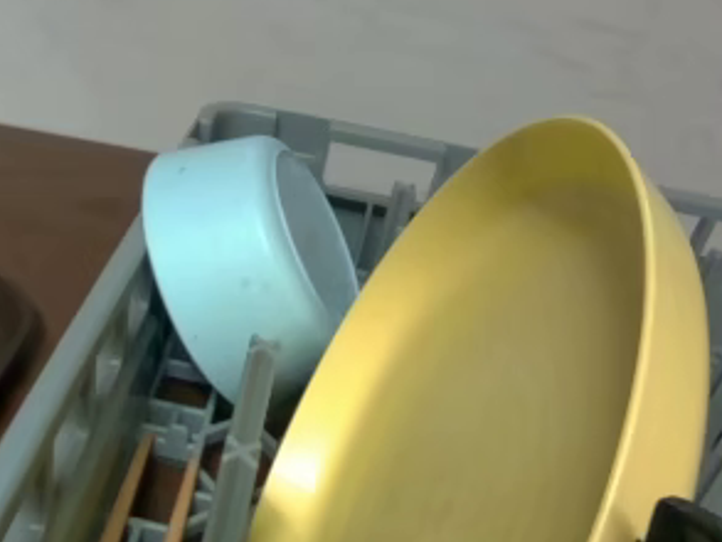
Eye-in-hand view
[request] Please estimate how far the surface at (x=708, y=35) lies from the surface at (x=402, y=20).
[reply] roughly 20.5cm
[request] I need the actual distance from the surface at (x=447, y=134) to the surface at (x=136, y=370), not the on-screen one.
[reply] roughly 35.9cm
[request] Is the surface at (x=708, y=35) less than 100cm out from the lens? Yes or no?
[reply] yes
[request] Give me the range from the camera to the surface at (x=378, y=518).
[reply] roughly 23.7cm
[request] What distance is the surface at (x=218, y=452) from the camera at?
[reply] roughly 33.1cm
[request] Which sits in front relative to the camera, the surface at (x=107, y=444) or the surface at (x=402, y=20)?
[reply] the surface at (x=107, y=444)
